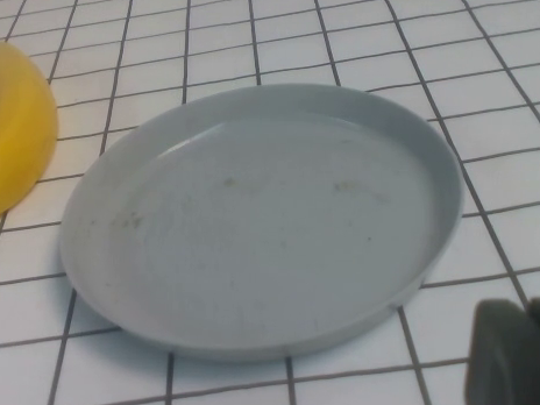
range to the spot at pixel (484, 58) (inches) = 17.3
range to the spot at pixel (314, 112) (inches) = 16.3
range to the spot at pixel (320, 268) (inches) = 12.7
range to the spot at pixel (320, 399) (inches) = 10.7
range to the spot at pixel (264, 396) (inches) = 10.9
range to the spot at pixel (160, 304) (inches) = 12.6
